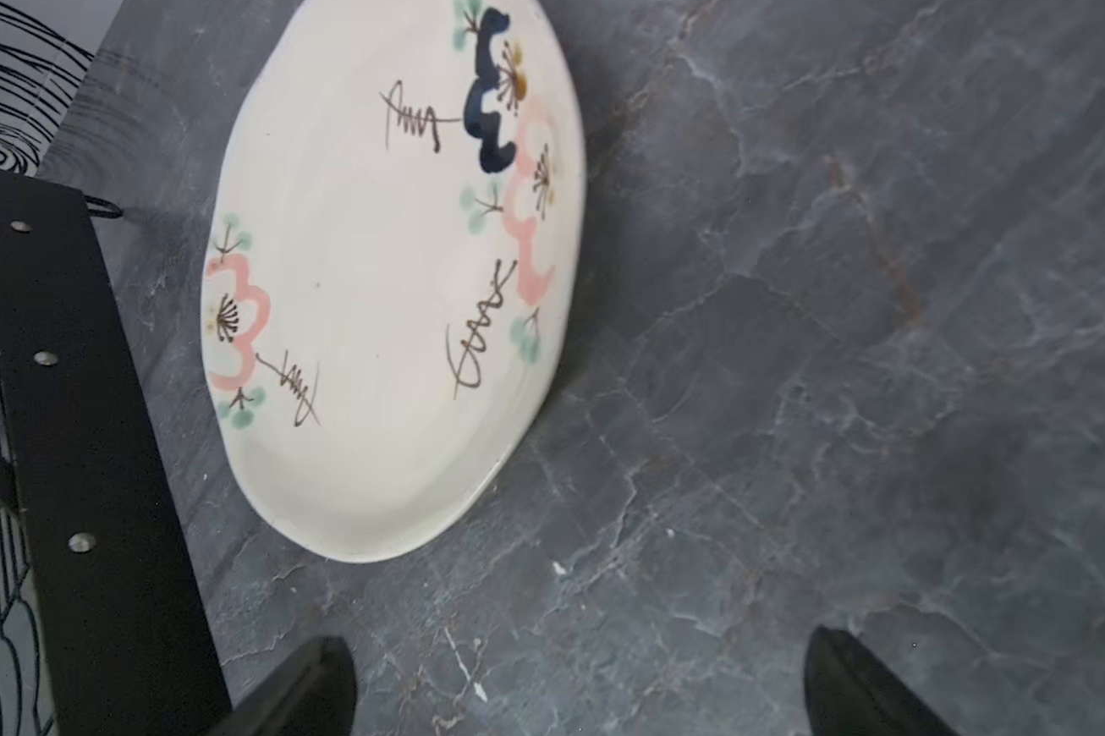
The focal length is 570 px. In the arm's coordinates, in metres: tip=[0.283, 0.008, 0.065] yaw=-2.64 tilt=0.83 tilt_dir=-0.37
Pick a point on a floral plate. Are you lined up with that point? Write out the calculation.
Floral plate: at (389, 253)
Spot straight below the gripper: (701, 580)
Offset right in the image ~ -0.115 m
Offset up in the image ~ 0.095 m
Image right, in the arm's axes = (cos(yaw), sin(yaw)) = (cos(-2.64), sin(-2.64)) = (-0.877, -0.481)
Image up, in the arm's axes = (-sin(yaw), cos(yaw)) = (0.481, -0.877)
Move = offset right * image right + offset up * image up = -0.115 * (-0.877, -0.481) + 0.095 * (0.481, -0.877) = (0.147, -0.028) m
Target = tip + move = (0.283, 0.008) + (0.147, -0.028) = (0.430, -0.020) m
Length of the move = sqrt(0.147**2 + (-0.028)**2) = 0.150 m
Lined up (within 0.02 m)? 0.150 >= 0.02, so no
